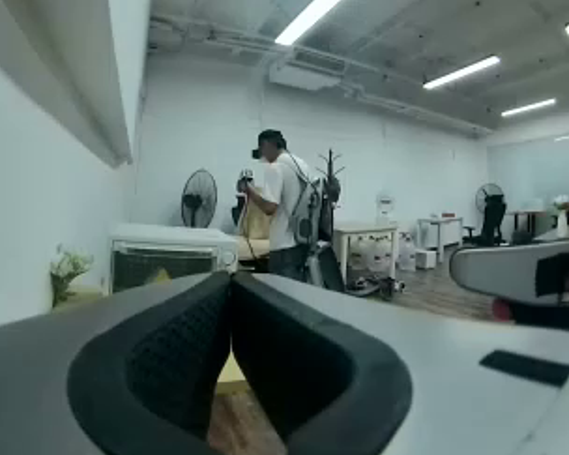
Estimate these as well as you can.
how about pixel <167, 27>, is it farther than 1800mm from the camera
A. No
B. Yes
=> B.
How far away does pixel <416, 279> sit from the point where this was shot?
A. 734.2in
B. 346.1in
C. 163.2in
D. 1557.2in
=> C.
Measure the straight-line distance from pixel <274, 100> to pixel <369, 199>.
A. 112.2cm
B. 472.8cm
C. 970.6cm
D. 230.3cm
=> D.
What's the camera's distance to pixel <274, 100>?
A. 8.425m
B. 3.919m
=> B.
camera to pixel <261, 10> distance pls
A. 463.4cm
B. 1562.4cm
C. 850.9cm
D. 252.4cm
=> D.
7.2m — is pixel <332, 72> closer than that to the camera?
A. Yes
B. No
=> A.
